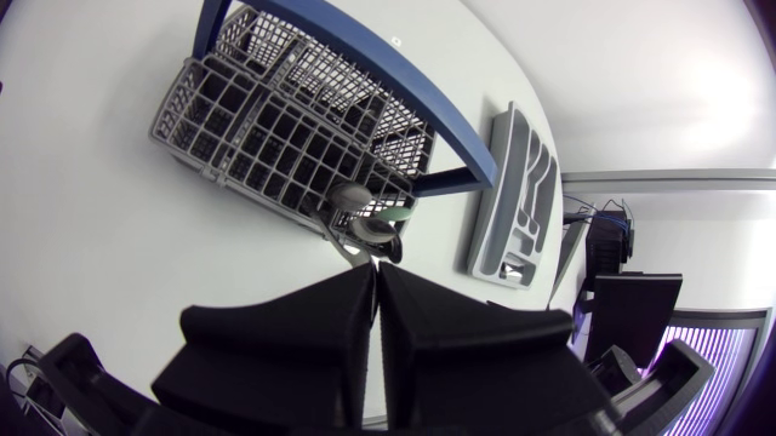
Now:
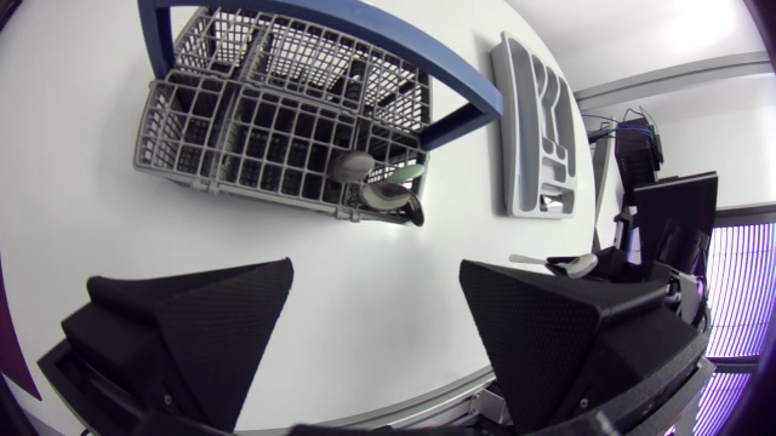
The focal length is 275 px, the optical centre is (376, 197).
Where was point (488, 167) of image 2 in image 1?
[460, 225]
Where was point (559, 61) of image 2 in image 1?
[556, 140]
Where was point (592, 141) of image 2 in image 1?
[566, 222]
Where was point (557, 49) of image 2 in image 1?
[558, 128]
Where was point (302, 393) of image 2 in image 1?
hidden
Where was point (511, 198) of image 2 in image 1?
[474, 258]
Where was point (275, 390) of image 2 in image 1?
hidden
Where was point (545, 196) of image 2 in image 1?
[506, 265]
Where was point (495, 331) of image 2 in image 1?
on the gripper
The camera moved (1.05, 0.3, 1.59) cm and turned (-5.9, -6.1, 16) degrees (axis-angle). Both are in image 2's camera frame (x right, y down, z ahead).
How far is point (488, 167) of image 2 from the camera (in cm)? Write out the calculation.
In image 1: (460, 225)
Lens distortion: small
Without the rotation = (460, 225) rotated by (5.9, 6.1, -16) degrees = (494, 168)
Shift in x = 494 - 488 = 6 px, too small to triangulate
Depth by eye ≈ 43.6 cm
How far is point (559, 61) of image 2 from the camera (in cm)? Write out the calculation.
In image 1: (556, 140)
Lens distortion: too large to triangulate
Depth by eye ≈ 82.5 cm
